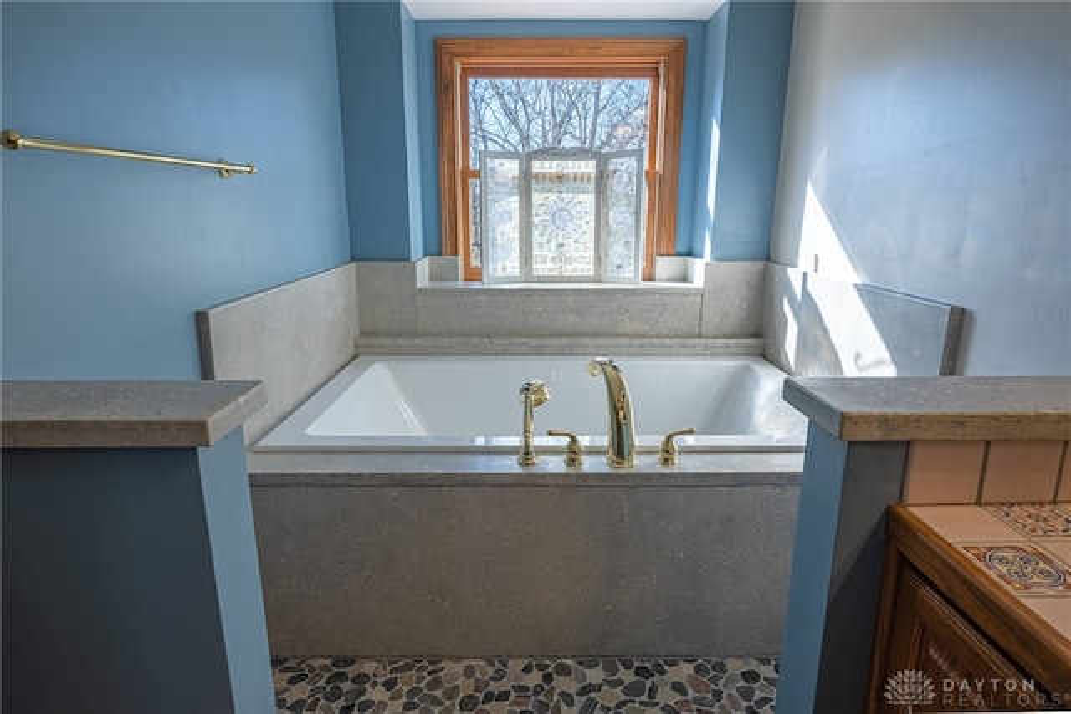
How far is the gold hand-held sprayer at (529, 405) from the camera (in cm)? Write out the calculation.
Edge pixels: (535, 380), (532, 465)
Physical size ≈ 22.7 cm
Size in pixels = √((535 - 532)² + (465 - 380)²) = 85 px
Focal length ≈ 590 px
Distance = focal length · physical size / size in pixels = 590 · 22.7 / 85 = 157.6 cm
